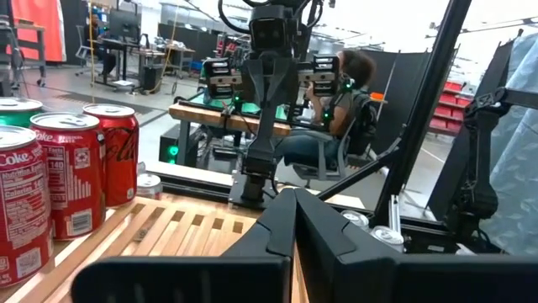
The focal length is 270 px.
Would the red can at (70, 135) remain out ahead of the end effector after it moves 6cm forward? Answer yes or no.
yes
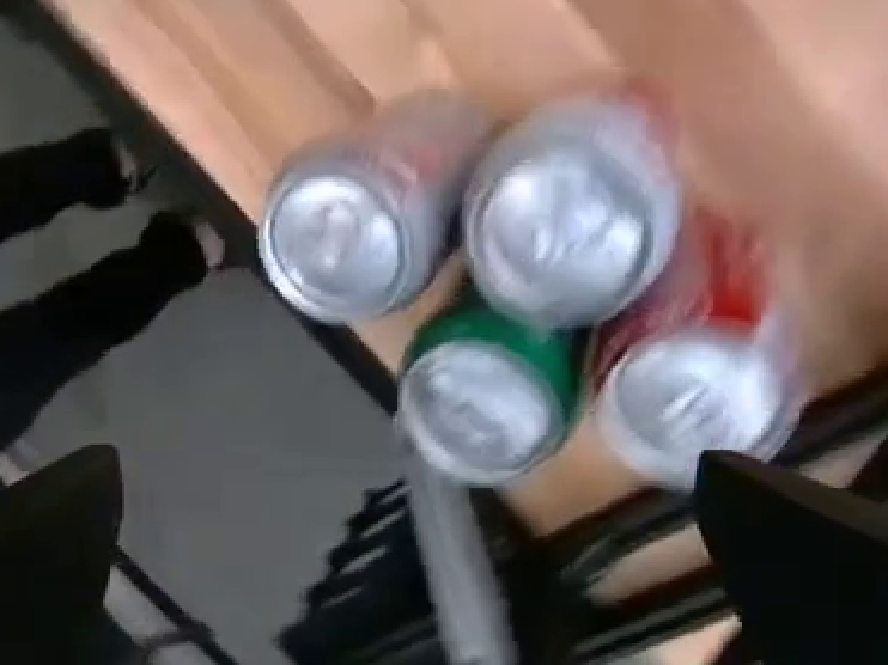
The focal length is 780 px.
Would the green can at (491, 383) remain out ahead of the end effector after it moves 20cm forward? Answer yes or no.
no
